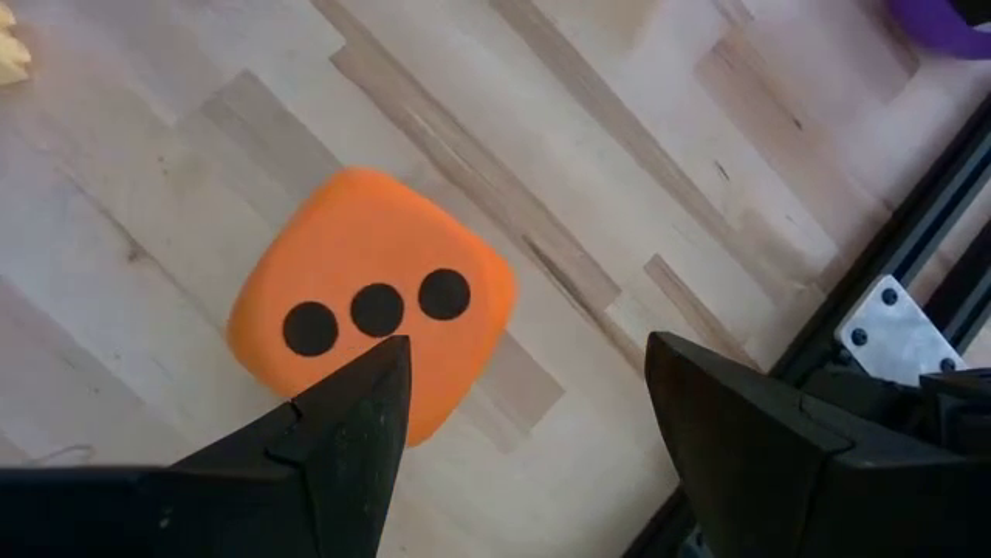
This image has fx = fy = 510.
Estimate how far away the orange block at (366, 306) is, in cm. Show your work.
Physical size ≈ 7.7 cm
Opposite edges: (276, 241), (472, 383)
Size in pixels = √((472 − 276)² + (383 − 241)²) = 242 px
Depth = focal length × physical size ÷ size in pixels = 510 × 7.7 ÷ 242 = 16.2 cm
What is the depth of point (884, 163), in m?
0.306
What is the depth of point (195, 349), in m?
0.224
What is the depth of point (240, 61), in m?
0.232
